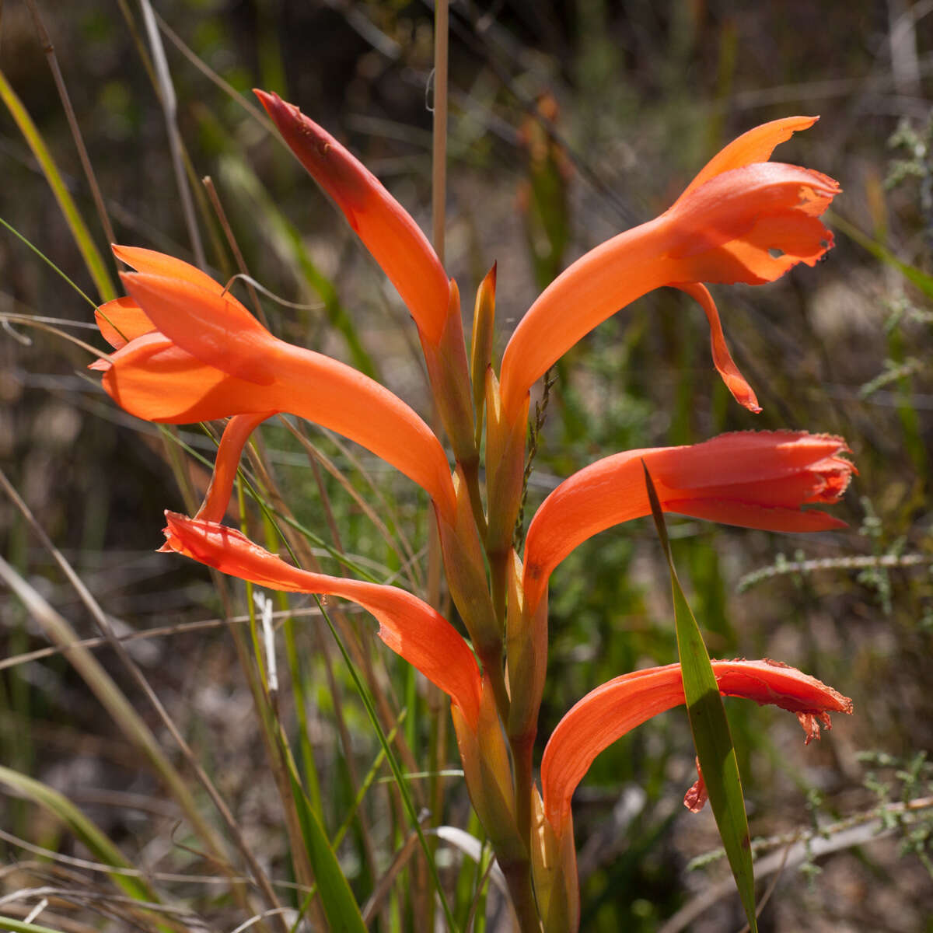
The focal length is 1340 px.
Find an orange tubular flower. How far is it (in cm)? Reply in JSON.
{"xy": [395, 261], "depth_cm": 18.3}
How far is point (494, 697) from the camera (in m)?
0.192
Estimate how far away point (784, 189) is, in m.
0.169
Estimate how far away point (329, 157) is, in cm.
17.8
